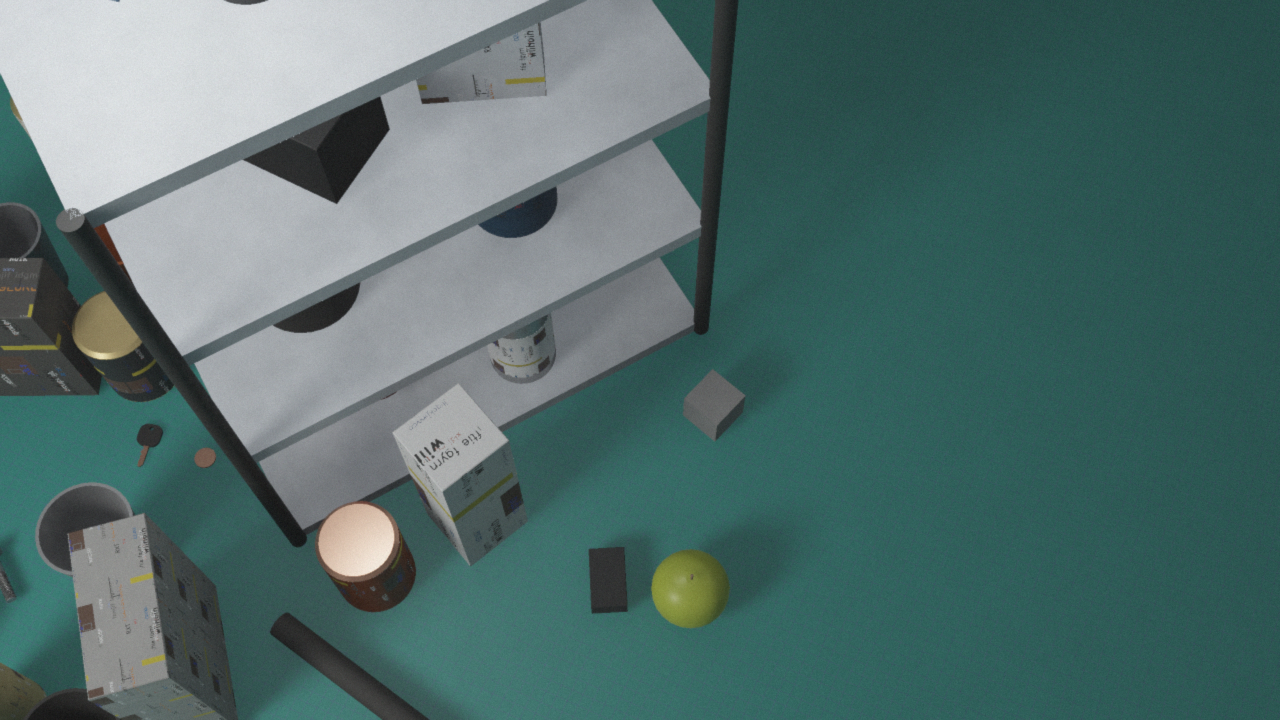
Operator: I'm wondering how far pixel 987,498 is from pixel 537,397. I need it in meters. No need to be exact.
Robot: Best guess: 0.4 m.
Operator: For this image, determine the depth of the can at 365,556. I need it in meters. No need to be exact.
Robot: It's 1.3 m away.
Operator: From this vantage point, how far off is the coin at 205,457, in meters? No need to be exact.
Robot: It's 1.4 m away.
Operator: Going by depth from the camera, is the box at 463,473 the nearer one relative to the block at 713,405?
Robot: Yes
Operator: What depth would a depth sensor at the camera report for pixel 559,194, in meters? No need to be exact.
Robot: It's 1.3 m away.
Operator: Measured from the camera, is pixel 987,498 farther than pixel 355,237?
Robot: Yes
